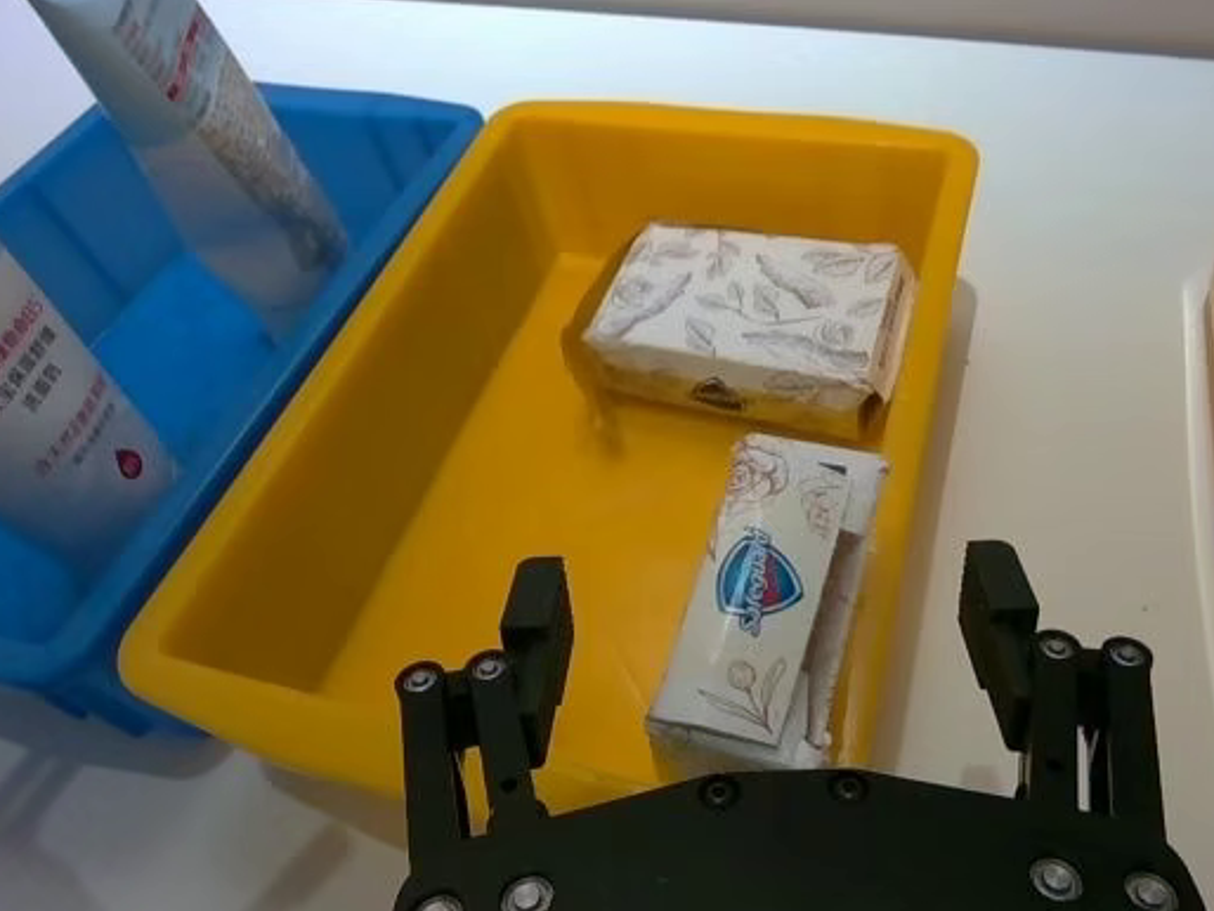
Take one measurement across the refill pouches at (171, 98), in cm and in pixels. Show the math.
True span ≈ 4.3 cm
Edge pixels: (120, 132), (235, 57)
Span in the image = √((235 - 120)² + (132 - 57)²) = 137 px
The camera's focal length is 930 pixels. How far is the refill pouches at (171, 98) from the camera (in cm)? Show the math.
Distance = focal length × true span / span in the image = 930 × 4.3 / 137 = 29.2 cm
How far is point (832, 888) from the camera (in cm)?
10.4
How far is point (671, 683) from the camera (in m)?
0.160
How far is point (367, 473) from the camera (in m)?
0.291
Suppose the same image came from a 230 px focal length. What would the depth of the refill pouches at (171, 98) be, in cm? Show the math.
Distance = focal length × true span / span in the image = 230 × 4.3 / 137 = 7.2 cm
